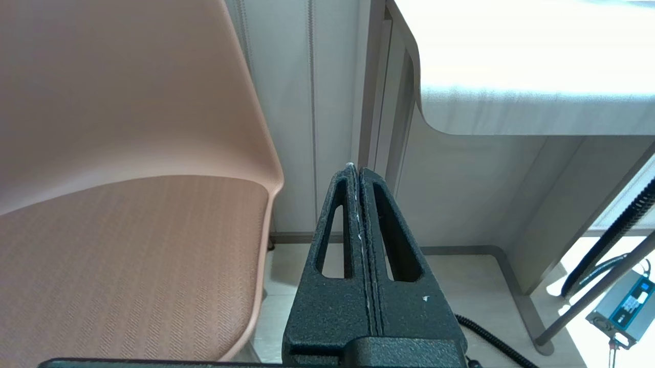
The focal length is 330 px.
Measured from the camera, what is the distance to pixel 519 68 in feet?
1.034

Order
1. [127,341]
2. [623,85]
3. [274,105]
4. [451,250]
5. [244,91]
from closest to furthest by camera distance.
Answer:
[623,85] → [127,341] → [244,91] → [274,105] → [451,250]

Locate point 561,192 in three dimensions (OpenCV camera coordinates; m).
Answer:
(0.542, 0.010, 0.761)

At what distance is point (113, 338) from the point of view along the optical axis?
382 millimetres

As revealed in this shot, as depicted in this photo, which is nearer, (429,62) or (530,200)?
(429,62)

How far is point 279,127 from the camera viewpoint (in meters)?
0.790

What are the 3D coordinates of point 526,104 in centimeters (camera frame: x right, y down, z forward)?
(19.6, -8.3, 32.3)

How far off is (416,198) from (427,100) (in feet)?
1.904

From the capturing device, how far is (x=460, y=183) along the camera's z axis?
831mm

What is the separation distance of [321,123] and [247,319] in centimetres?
49.8

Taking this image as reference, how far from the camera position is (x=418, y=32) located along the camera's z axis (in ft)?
1.211

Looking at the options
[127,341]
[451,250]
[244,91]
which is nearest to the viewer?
[127,341]

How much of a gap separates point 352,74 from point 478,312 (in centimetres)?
72.4

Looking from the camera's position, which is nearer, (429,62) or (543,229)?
(429,62)

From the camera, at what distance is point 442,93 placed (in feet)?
1.044

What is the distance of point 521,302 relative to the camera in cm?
91.9

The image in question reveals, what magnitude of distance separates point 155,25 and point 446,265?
0.931m

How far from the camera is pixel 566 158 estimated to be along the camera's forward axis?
726 mm

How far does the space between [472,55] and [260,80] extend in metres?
0.476

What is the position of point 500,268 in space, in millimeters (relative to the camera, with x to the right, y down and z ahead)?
(521, 239, 993)

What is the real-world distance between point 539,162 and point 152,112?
0.823m

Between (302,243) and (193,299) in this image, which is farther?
(302,243)

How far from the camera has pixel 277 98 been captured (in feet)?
2.392
